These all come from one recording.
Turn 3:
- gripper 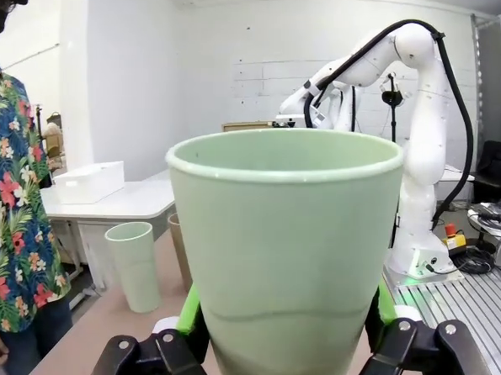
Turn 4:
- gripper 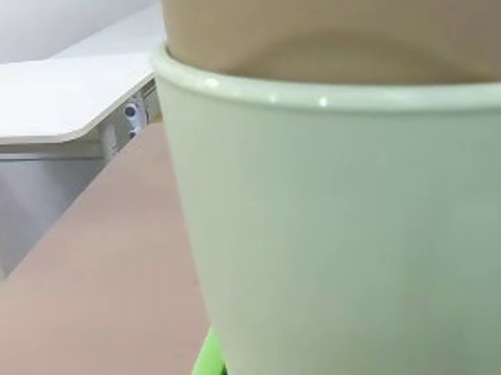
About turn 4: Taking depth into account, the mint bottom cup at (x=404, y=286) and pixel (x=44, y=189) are 8 ft apart.
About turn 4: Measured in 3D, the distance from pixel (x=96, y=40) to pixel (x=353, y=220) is 8 ft.
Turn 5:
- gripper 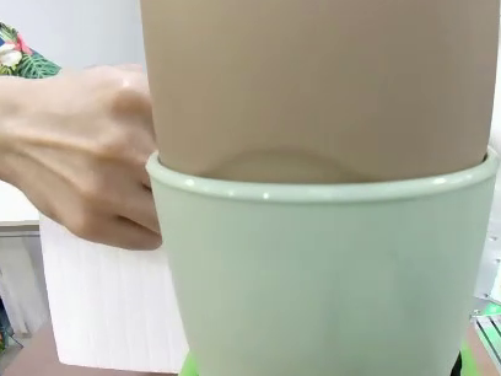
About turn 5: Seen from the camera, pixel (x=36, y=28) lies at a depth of 7 ft.
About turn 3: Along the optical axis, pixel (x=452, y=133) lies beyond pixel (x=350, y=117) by 4 ft.
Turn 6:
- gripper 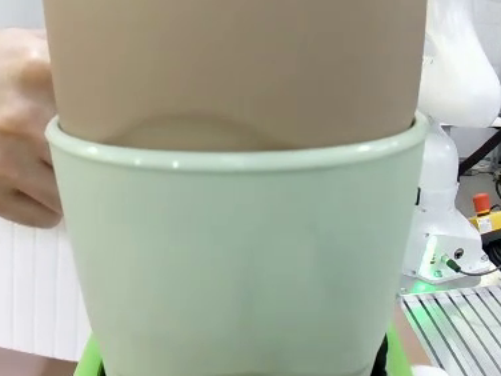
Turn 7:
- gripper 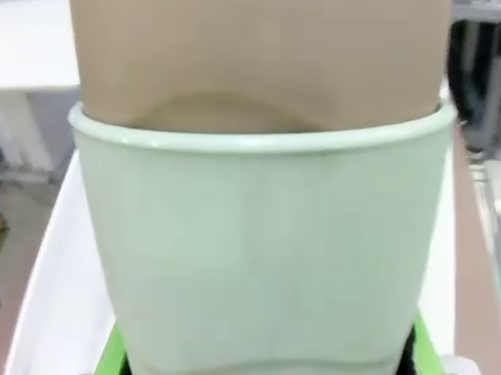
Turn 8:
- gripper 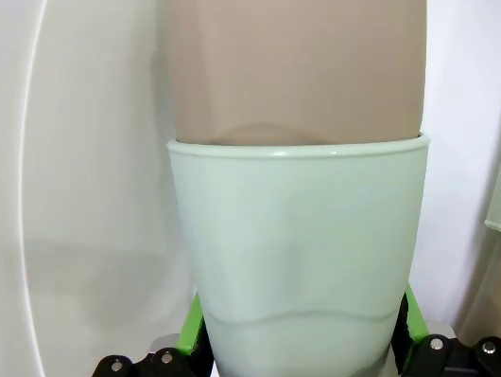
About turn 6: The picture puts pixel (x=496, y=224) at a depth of 3 ft.
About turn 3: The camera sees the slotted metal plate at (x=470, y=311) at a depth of 2 ft.
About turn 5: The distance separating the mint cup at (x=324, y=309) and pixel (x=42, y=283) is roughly 7 ft.
